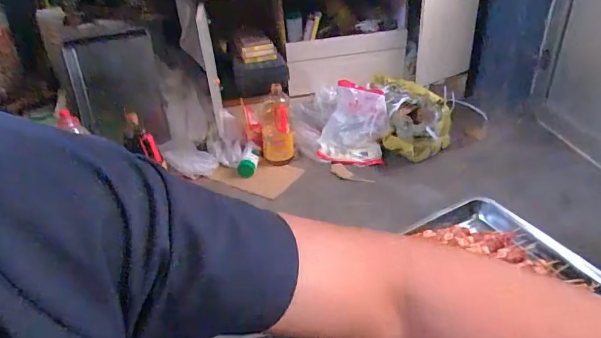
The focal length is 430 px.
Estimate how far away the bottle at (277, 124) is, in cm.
148.6
